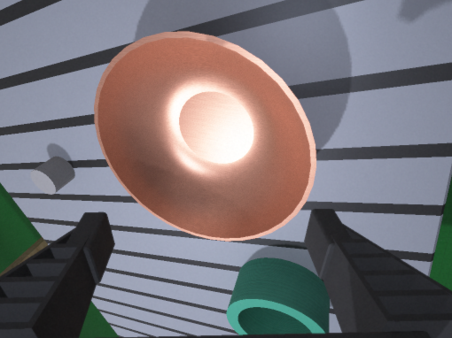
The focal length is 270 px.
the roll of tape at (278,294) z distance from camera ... 249 millimetres
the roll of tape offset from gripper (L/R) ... right: 63 millimetres
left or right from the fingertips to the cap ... left
